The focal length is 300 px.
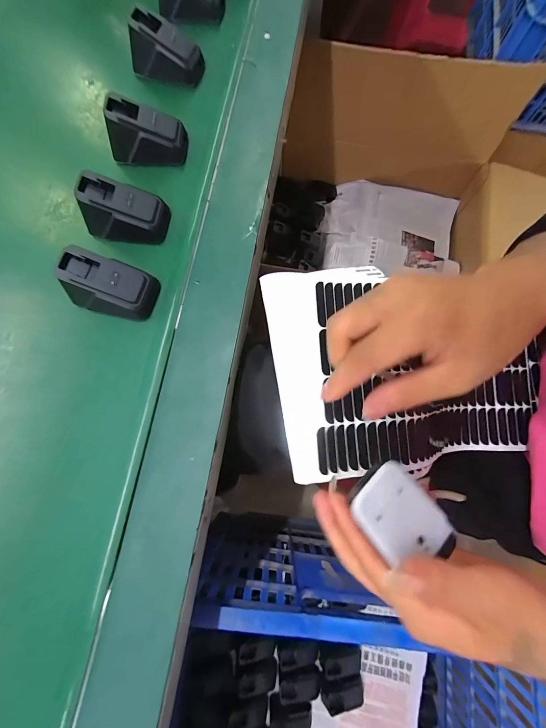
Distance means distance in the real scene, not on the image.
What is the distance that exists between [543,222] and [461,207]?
2.176ft

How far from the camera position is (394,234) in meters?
0.80

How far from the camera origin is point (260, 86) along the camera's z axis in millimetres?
317

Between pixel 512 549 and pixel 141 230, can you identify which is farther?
pixel 512 549

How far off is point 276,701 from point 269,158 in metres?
0.76

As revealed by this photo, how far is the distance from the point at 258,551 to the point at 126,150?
1.812 ft

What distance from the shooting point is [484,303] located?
0.17 meters

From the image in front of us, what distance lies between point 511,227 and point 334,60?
58.4 cm

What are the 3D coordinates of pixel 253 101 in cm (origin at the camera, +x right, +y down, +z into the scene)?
(-2.0, -27.5, 31.2)

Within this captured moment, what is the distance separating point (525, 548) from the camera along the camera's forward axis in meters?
0.32

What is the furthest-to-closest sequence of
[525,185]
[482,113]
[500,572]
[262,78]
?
[525,185] > [482,113] > [262,78] > [500,572]

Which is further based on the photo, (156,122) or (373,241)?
(373,241)

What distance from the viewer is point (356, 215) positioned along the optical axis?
0.79 meters

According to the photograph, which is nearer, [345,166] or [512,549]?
[512,549]

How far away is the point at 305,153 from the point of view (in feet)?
2.39

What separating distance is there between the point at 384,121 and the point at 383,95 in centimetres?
5.4

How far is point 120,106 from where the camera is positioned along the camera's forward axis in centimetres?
27.2

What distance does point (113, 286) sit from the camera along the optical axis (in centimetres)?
23.8

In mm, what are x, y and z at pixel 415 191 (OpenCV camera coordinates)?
(380, -459, 782)

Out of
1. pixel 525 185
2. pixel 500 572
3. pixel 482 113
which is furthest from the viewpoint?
pixel 525 185

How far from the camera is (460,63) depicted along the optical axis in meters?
0.52

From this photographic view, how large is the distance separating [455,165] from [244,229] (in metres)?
0.70

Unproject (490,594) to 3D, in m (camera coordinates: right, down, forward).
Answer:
(0.117, 0.122, 0.157)
